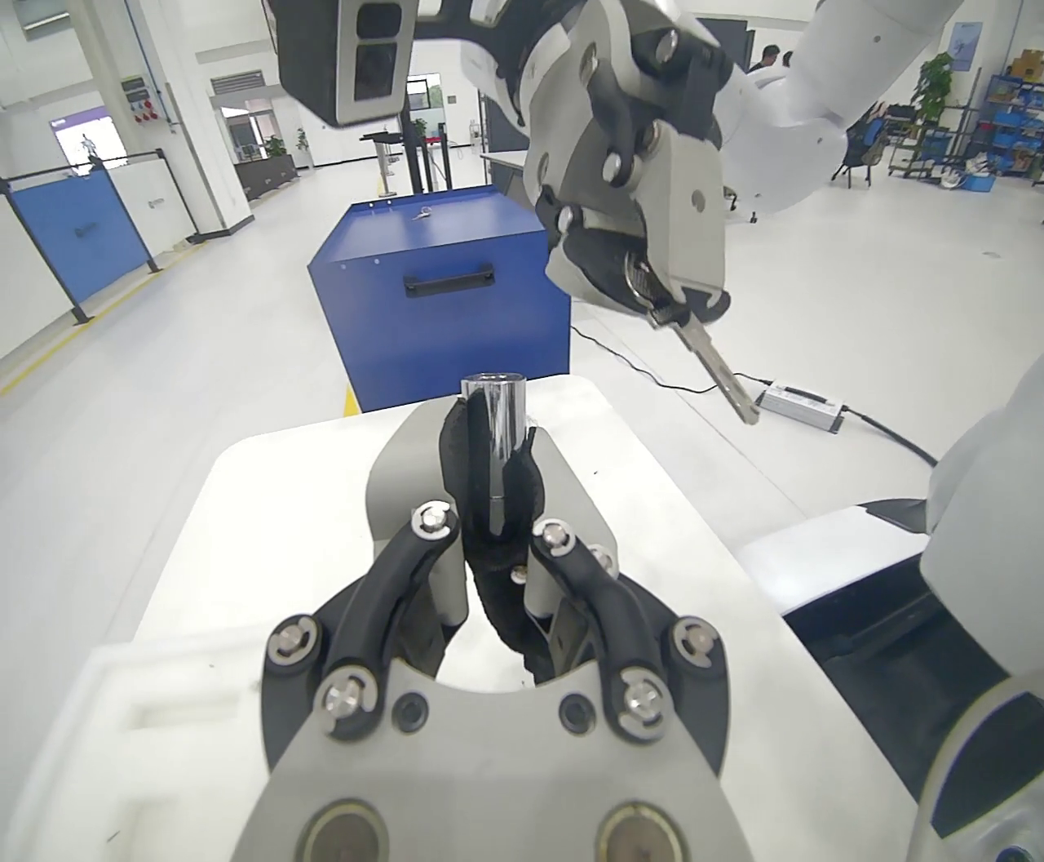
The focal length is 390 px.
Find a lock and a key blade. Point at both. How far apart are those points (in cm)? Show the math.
Lock: pixel (492, 425), depth: about 11.5 cm
Key blade: pixel (718, 368), depth: about 11.3 cm
Difference across the image: about 6.8 cm
Depth difference = 11.5 - 11.3 = 0.2 cm
Distance = sqrt(difference across the image^2 + depth difference^2) = sqrt(6.8^2 + 0.2^2) = 6.8 cm
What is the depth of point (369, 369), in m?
0.67
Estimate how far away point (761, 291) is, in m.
2.34
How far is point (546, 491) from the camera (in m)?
0.10
